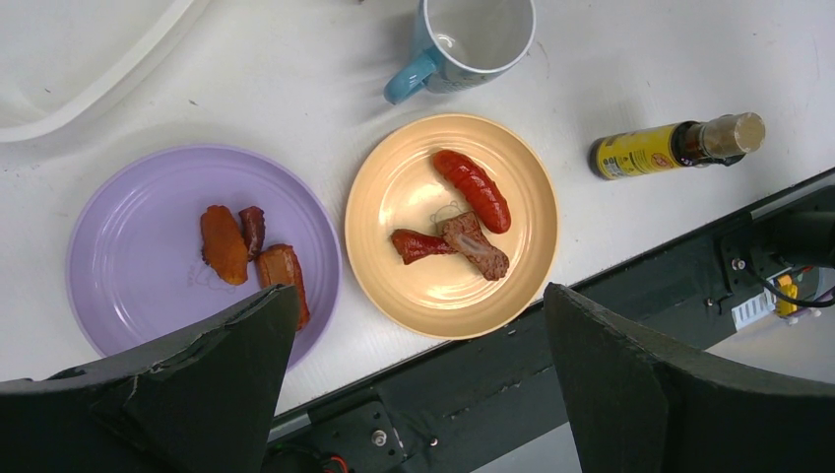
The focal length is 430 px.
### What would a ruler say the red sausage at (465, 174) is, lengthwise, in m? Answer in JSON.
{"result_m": 0.091}

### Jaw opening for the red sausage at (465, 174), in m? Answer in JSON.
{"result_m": 0.028}

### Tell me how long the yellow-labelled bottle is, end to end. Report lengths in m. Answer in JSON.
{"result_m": 0.158}

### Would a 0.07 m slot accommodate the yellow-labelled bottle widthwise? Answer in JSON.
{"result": true}

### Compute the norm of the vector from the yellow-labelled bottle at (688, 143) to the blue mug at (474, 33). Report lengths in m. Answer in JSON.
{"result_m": 0.193}

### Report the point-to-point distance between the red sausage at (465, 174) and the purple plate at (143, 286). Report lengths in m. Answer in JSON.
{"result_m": 0.278}

